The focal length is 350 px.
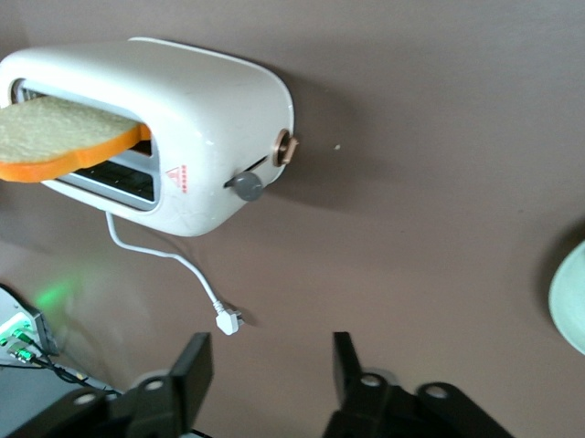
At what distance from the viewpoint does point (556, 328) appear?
1.263 feet

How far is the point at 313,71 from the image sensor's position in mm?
354

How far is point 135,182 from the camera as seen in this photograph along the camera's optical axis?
12.24 inches

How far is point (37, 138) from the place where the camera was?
0.810 ft

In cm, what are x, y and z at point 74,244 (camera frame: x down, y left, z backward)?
(4.5, 40.8, -64.2)

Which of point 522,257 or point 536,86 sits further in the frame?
point 522,257

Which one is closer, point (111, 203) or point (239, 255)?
point (111, 203)

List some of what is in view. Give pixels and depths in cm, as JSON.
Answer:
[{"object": "pale green plate", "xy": [571, 301], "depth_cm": 35.3}]

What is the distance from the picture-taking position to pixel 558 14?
0.884ft

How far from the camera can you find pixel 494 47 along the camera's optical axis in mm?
292

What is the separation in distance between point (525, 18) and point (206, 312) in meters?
0.561

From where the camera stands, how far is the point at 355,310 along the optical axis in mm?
477

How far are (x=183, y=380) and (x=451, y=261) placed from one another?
1.147 feet

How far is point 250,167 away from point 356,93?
0.133 m

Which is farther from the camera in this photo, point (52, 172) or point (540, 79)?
point (540, 79)

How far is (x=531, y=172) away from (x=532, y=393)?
294mm

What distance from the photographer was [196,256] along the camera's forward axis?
540 mm

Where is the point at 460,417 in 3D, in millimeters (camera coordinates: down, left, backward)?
(49, -41, -87)
